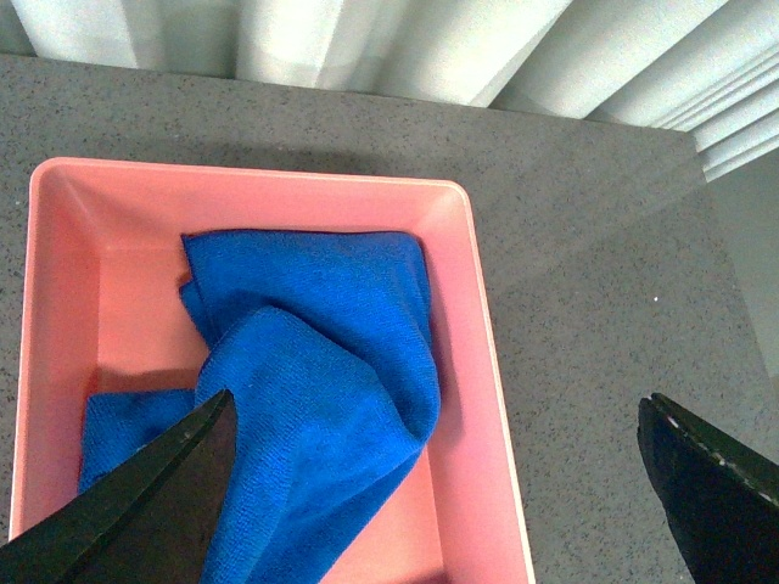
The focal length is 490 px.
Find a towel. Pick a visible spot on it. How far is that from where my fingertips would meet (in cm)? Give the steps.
Where the fingertips would meet: at (428, 406), depth ≈ 10.0 cm
Towel: at (318, 366), depth ≈ 28.7 cm
Forward = object depth − fingertip depth = 28.7 − 10.0 = 18.7 cm
Right of the fingertips ≈ -5.0 cm
Down from the fingertips ≈ 1.8 cm
Distance = √(forward² + right² + down²) = √(18.7² + (-5.0)² + 1.8²) = 19.4 cm
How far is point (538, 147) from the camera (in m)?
0.52
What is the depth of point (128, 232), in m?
0.32
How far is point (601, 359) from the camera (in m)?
0.46
